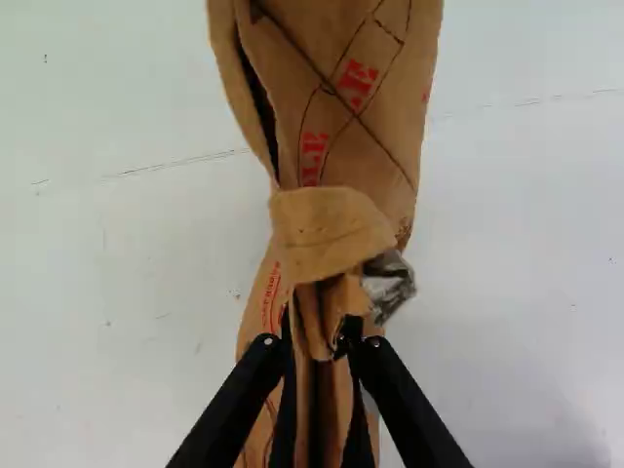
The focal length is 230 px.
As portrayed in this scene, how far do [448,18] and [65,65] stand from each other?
0.782 meters

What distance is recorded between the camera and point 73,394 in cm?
55.4

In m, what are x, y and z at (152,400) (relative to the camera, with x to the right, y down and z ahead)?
(-0.389, 0.359, 0.522)

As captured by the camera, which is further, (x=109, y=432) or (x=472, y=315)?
(x=109, y=432)

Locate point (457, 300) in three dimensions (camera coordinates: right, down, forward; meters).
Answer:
(0.246, 0.101, 0.415)

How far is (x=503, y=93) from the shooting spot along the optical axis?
0.375 m

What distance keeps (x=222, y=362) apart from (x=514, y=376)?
568 mm

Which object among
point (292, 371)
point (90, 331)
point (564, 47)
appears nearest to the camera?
point (292, 371)

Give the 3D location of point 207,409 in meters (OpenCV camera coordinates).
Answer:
(-0.045, 0.066, 0.091)

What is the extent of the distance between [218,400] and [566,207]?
0.551 m

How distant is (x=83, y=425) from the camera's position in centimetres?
56.1

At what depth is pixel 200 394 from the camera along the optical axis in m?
0.504

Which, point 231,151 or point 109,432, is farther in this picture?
point 109,432

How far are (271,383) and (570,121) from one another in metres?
0.573

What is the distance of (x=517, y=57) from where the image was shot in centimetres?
36.7

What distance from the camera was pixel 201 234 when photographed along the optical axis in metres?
0.469

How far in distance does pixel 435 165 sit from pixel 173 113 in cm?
50.9

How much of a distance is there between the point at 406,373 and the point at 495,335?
1.385ft

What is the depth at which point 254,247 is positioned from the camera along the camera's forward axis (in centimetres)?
45.6

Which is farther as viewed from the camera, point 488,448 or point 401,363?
point 488,448

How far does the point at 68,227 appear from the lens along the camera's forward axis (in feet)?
1.673

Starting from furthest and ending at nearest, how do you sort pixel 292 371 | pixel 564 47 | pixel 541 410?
pixel 541 410, pixel 564 47, pixel 292 371

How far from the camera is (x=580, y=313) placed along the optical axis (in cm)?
38.8
